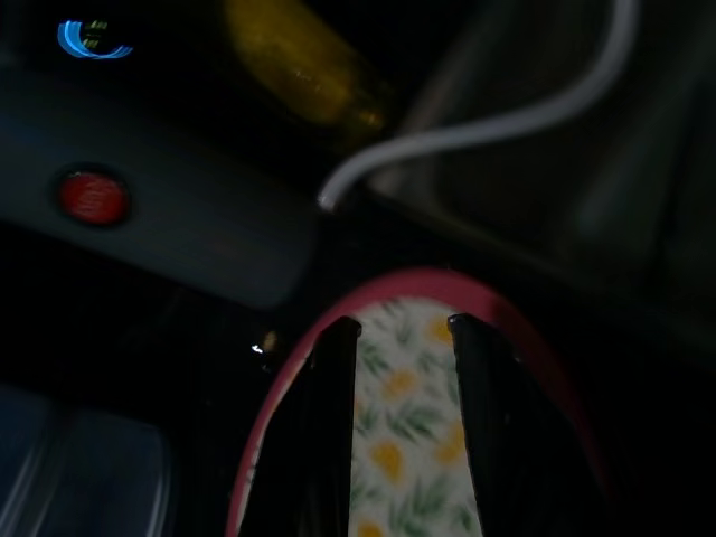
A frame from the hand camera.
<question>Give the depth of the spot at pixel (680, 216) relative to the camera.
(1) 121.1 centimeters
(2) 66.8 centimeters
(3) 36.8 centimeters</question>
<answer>3</answer>
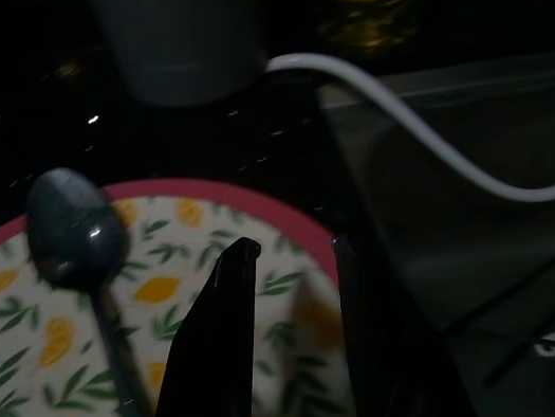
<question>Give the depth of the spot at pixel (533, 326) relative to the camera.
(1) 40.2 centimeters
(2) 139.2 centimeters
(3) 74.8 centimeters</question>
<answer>1</answer>
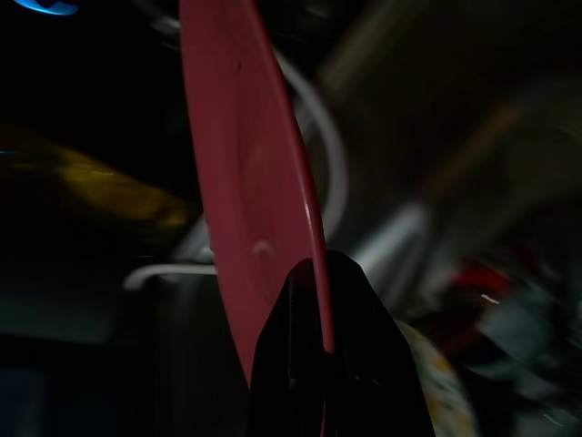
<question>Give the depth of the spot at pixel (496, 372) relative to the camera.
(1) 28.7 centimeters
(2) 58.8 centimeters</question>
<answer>1</answer>
